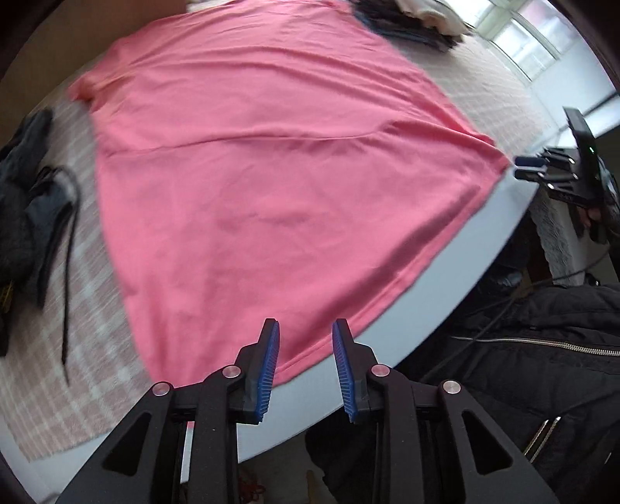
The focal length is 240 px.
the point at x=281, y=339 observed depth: 8 inches
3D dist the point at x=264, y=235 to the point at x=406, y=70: 16 inches
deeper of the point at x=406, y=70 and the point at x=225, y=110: the point at x=406, y=70
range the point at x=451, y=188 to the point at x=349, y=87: 8 inches
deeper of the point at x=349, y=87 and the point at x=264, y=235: the point at x=349, y=87
